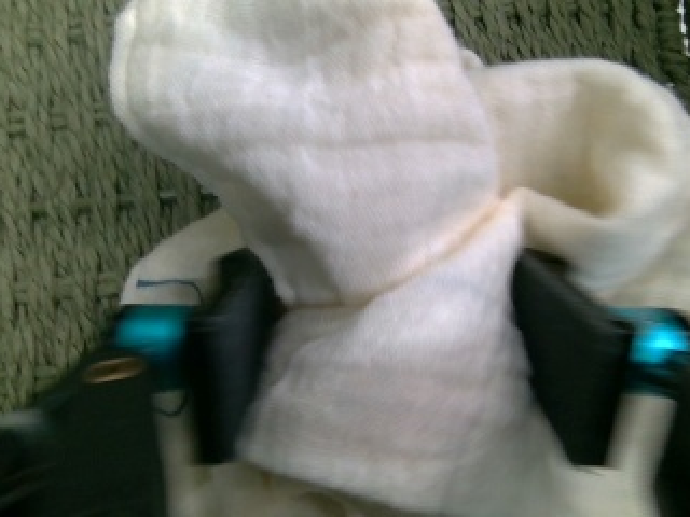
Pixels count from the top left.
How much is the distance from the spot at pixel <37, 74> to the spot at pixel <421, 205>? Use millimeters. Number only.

111

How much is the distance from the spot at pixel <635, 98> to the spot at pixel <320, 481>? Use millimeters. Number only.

94

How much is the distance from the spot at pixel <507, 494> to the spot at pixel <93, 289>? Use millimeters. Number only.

106

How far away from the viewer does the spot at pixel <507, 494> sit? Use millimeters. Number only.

88

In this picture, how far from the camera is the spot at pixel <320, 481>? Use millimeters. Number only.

82

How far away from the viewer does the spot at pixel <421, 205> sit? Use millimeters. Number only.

85

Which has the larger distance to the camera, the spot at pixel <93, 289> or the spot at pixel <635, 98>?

spot at pixel <93, 289>

